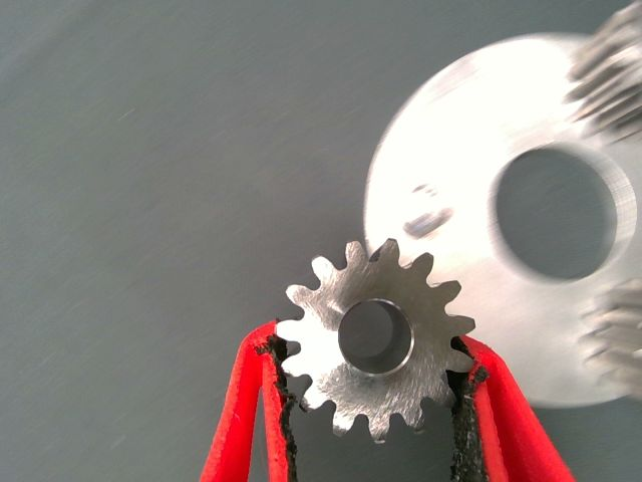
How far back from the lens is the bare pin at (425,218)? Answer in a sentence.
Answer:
The bare pin at (425,218) appears at a camera distance of 0.140 m.
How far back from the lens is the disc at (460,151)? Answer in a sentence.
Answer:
The disc at (460,151) appears at a camera distance of 0.141 m.
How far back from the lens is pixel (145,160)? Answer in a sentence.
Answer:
Pixel (145,160) appears at a camera distance of 0.148 m.
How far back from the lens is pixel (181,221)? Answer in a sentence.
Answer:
Pixel (181,221) appears at a camera distance of 0.146 m.
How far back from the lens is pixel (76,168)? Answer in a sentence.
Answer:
Pixel (76,168) appears at a camera distance of 0.148 m.
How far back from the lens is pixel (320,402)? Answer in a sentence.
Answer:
Pixel (320,402) appears at a camera distance of 0.077 m.
